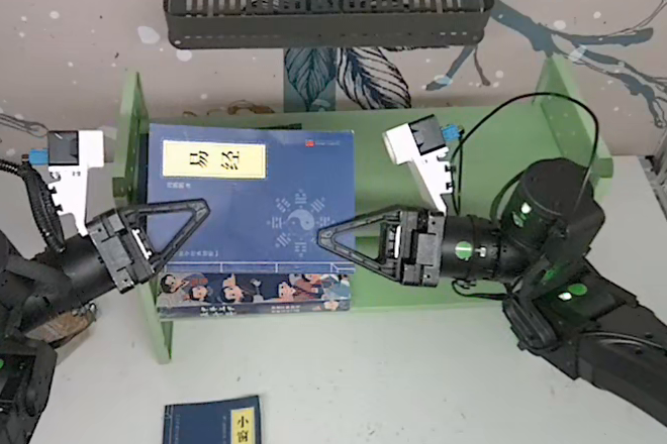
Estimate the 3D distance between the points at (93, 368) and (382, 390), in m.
0.389
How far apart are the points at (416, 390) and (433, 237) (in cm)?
41.4
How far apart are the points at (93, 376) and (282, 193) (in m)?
0.475
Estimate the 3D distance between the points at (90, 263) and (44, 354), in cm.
8.1
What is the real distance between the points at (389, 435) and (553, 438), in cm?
20.9
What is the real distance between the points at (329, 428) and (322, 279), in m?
0.197
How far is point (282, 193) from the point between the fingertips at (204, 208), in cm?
7.1
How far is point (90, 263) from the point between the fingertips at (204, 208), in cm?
11.3
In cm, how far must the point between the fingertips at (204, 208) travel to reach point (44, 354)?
18.3
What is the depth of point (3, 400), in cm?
54.6
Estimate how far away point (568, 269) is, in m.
0.619
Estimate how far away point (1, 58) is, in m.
1.109
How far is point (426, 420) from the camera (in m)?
0.933
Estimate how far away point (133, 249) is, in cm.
61.7
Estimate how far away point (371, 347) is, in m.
0.996
